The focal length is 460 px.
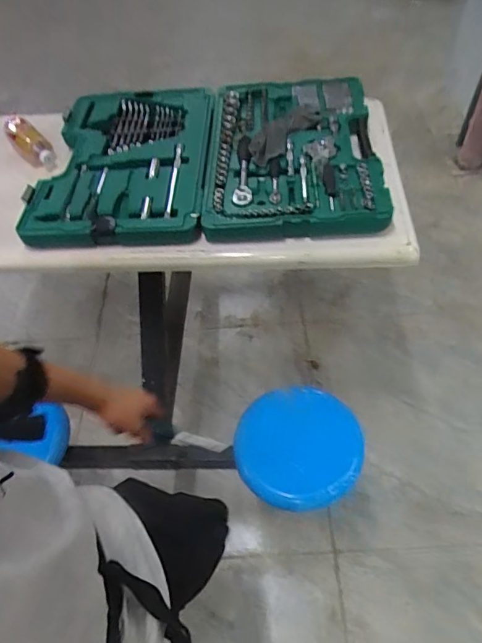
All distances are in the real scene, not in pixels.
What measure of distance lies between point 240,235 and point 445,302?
1.134 m

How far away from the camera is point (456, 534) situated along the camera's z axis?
127.6 centimetres

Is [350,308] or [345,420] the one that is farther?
[350,308]

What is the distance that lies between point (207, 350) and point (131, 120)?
849mm

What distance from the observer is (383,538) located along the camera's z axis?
1.284 meters

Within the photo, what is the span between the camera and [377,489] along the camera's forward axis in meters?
1.372

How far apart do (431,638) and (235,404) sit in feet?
2.673

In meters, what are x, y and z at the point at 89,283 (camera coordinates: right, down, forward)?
(-0.631, -0.159, 1.932)

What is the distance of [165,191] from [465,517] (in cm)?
118.9

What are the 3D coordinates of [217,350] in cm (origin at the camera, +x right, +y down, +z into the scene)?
(-9.0, 10.9, 174.9)

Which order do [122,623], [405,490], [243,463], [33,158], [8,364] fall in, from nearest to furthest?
[122,623], [8,364], [243,463], [33,158], [405,490]

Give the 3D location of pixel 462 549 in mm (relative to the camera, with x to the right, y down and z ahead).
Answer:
(600, 618, 1252)

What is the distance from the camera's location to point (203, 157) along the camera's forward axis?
3.447 ft

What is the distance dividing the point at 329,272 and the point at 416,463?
786 millimetres

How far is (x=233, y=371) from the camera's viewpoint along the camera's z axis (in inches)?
65.86

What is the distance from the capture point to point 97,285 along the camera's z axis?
6.299ft

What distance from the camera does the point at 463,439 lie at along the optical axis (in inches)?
56.63

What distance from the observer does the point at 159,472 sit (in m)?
1.139

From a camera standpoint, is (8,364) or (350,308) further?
(350,308)

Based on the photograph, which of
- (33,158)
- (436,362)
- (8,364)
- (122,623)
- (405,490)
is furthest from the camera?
(436,362)

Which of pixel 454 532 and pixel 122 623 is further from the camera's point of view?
pixel 454 532

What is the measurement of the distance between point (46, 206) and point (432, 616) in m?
1.367

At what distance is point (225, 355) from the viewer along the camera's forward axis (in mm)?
1732
